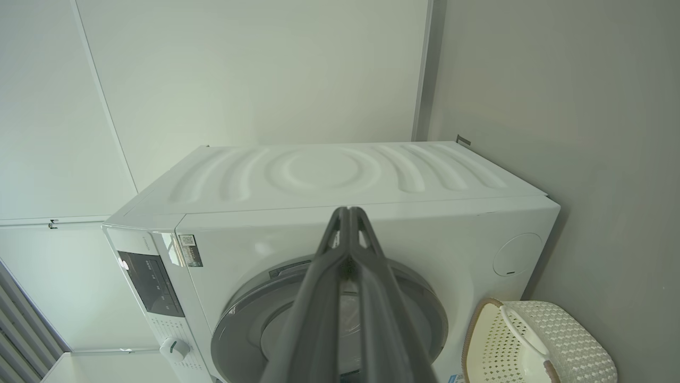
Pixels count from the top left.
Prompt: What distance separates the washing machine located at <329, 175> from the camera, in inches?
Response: 23.9

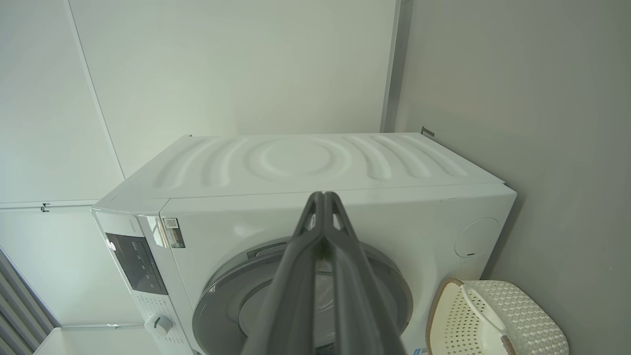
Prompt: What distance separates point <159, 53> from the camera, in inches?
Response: 31.7

